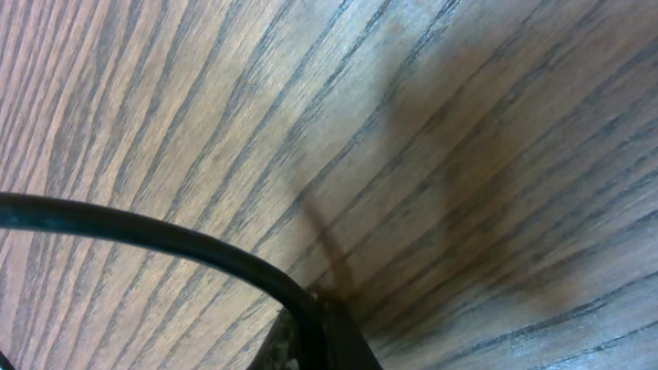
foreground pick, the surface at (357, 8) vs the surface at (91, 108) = The surface at (357, 8).
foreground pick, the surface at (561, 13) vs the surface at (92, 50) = The surface at (561, 13).
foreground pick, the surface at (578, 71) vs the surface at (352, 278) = The surface at (578, 71).
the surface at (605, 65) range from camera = 2.4 inches.
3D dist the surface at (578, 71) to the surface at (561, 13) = 0.4 inches.
